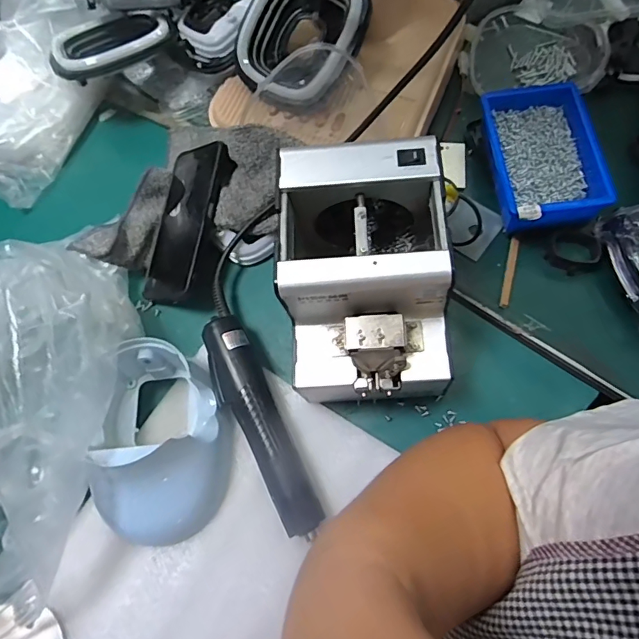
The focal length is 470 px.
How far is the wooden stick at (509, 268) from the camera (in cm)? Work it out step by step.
Opposite edges: (516, 236), (503, 308)
True size parallel to the image plane ≈ 7.2 cm
Apparent size = √((516 - 503)² + (308 - 236)²) = 73 px
Distance = focal length · true size / apparent size = 470 · 7.2 / 73 = 46.4 cm
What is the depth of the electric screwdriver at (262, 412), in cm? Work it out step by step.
Opposite edges: (212, 318), (305, 535)
True size parallel to the image plane ≈ 20.6 cm
Apparent size = √((305 - 212)² + (535 - 318)²) = 236 px
Distance = focal length · true size / apparent size = 470 · 20.6 / 236 = 41.0 cm
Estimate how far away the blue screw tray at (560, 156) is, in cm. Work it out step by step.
Opposite edges: (532, 86), (563, 225)
True size parallel to the image plane ≈ 14.4 cm
Apparent size = √((563 - 532)² + (225 - 86)²) = 142 px
Distance = focal length · true size / apparent size = 470 · 14.4 / 142 = 47.7 cm
